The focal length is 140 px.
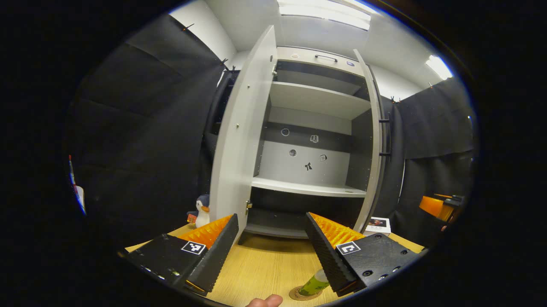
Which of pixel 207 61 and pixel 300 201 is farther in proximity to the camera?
pixel 207 61

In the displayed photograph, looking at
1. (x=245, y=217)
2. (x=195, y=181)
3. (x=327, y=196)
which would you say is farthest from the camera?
(x=195, y=181)

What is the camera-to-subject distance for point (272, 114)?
707mm

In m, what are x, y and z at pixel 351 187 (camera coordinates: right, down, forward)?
(0.375, 0.177, 0.569)

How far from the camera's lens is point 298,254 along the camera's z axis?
0.397 metres

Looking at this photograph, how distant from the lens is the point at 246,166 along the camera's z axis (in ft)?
1.046

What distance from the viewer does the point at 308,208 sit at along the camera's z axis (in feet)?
2.051

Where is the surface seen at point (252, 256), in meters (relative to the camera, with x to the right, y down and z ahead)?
(-0.073, 0.403, 0.348)

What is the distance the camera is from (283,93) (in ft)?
1.814

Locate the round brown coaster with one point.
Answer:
(297, 296)

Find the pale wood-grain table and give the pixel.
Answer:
[265,264]

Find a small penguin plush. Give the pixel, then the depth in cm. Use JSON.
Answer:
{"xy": [201, 211], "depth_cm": 48.2}

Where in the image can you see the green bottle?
(314,283)

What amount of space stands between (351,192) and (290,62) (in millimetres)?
672

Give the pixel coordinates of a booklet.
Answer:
(378, 224)

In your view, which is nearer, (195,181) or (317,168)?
(317,168)

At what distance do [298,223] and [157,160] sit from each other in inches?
31.81

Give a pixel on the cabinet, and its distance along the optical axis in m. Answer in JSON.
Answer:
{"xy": [316, 128], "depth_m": 0.685}

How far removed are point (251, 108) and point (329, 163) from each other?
0.544m

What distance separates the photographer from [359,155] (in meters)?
0.557

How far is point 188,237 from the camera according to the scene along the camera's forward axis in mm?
75

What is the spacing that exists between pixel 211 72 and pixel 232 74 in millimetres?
223

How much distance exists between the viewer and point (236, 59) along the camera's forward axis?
5.041 ft
